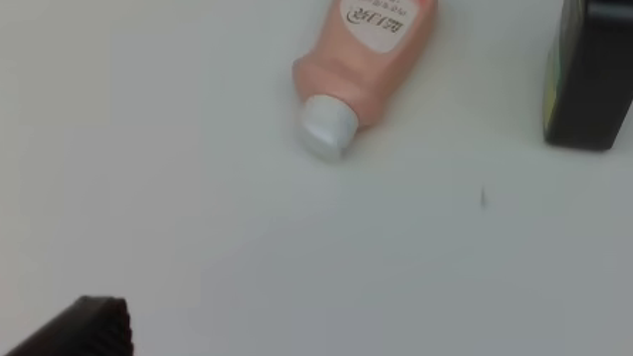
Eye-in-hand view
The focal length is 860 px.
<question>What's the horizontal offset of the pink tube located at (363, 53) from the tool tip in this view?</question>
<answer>Left 1.5 cm</answer>
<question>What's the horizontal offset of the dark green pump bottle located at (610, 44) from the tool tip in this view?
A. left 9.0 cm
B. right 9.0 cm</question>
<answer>B</answer>
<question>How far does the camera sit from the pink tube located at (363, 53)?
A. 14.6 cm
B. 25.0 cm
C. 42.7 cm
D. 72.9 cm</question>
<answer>C</answer>
